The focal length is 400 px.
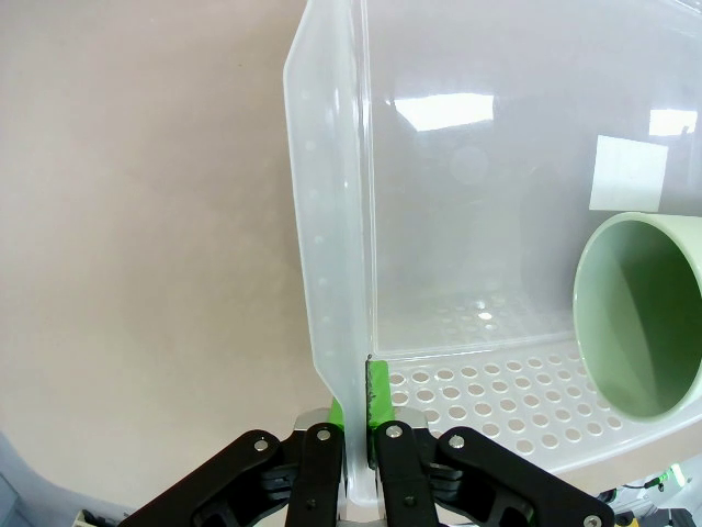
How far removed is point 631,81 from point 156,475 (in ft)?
1.411

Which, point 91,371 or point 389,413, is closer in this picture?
point 389,413

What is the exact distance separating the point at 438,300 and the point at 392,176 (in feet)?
0.225

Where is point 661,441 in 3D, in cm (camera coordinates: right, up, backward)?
(29.1, -16.1, -26.3)

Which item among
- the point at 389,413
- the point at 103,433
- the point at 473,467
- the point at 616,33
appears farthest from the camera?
the point at 103,433

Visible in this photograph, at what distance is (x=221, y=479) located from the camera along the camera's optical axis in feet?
0.270

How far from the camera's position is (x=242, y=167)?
171mm

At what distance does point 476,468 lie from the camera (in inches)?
3.27

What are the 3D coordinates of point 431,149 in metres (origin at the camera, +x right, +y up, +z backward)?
(0.035, 0.052, -0.164)

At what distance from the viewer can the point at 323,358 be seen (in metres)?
0.103

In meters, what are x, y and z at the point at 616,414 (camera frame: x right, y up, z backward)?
(0.131, -0.071, -0.155)

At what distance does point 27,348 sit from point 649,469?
574 mm

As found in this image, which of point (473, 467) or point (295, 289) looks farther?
point (295, 289)

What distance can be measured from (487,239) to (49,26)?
0.831ft

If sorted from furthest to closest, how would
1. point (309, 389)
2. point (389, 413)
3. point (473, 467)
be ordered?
point (309, 389)
point (389, 413)
point (473, 467)

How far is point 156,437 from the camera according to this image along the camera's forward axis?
257mm

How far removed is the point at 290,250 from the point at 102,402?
199 millimetres

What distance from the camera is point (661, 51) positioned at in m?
0.134

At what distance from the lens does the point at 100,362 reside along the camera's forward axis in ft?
0.747

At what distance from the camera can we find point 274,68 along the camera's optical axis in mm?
151

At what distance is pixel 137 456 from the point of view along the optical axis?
27.2cm

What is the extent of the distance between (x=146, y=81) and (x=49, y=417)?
300 mm
